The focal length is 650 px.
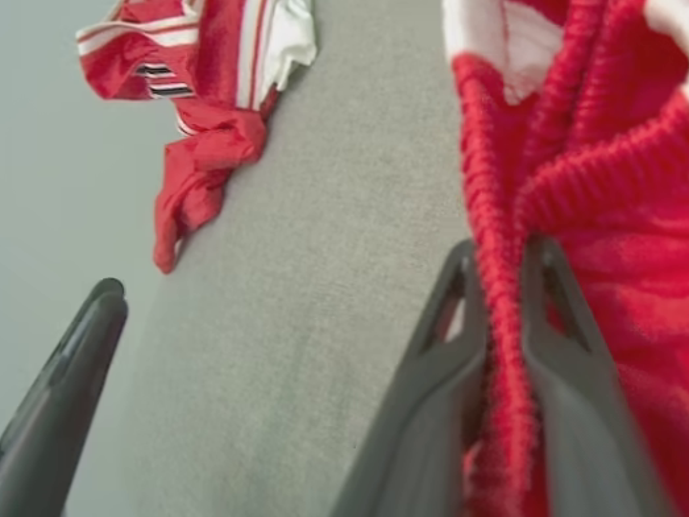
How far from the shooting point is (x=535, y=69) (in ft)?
0.36

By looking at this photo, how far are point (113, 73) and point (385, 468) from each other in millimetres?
489

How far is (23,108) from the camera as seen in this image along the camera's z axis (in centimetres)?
89.8

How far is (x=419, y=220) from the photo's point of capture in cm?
27.5

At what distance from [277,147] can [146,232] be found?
0.59 metres

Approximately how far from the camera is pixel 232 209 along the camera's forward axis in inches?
18.50

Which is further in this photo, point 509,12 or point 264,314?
point 264,314

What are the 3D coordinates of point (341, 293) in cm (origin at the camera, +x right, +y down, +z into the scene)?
(0.0, 1.6, 31.1)

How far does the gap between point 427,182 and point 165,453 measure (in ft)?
0.88

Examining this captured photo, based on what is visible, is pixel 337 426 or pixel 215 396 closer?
pixel 337 426

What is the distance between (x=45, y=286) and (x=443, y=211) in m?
0.79

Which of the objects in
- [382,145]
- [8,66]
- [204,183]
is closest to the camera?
[382,145]

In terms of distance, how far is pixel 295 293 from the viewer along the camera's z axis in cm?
35.1

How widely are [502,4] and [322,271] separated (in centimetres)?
23.4

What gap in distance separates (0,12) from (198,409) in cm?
69.1

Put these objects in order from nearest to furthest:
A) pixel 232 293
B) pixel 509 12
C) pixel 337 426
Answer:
pixel 509 12
pixel 337 426
pixel 232 293

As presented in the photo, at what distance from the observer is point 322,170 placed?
0.37 m

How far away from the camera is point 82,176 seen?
939 mm

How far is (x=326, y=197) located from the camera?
354 millimetres

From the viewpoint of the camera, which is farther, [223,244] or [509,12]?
[223,244]

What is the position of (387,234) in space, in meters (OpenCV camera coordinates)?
(0.020, -0.011, 0.293)

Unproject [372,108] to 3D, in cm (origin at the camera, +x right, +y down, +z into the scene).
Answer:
(1.4, -7.9, 34.3)

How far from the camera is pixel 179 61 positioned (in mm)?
441
